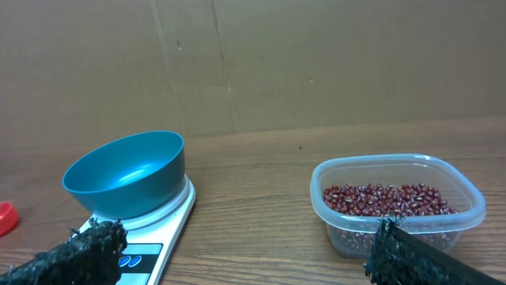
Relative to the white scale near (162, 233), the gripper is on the right.
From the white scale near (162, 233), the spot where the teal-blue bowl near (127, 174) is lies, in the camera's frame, 93 mm to the left, 64 mm up and 99 mm forward.
